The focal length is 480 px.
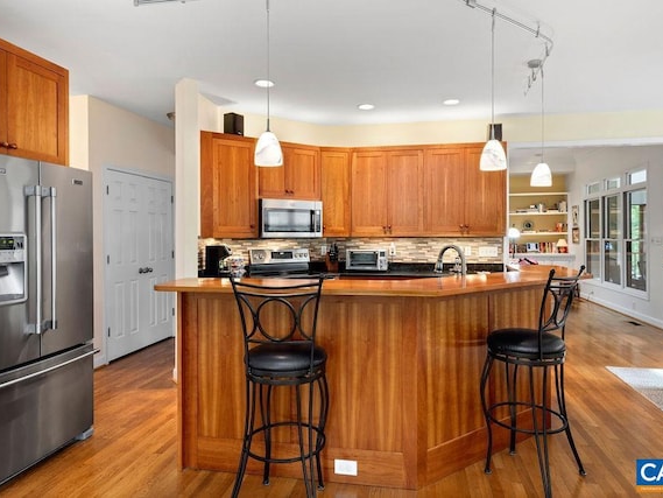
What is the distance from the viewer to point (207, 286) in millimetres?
2484

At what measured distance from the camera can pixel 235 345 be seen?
8.70 feet

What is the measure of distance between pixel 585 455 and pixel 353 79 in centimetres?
334

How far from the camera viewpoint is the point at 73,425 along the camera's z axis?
9.84 feet

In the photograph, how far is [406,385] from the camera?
8.06 feet

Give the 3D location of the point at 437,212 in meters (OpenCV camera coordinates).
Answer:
(1.19, -0.41, 5.34)

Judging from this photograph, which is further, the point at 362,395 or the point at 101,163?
the point at 101,163

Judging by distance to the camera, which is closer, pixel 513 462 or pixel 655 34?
pixel 513 462

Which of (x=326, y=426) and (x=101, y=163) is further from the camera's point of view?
(x=101, y=163)

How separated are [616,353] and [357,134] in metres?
3.84

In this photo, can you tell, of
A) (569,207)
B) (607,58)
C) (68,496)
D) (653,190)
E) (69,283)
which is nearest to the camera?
(68,496)

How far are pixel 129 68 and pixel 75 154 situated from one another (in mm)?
1226

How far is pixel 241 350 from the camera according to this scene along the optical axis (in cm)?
264

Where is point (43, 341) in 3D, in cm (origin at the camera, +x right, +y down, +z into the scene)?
(-161, 52, 272)

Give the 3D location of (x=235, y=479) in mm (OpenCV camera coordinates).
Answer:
(-487, 1180, 2459)

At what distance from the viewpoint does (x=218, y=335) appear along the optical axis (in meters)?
2.68

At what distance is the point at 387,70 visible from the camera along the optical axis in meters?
4.00

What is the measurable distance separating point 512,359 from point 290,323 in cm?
118

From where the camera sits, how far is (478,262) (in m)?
5.49

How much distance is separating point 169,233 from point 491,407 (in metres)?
4.57

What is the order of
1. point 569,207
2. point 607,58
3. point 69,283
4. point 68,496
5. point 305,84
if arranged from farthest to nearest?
point 569,207
point 305,84
point 607,58
point 69,283
point 68,496

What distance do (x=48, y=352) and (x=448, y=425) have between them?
2.29 metres

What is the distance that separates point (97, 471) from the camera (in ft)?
8.87
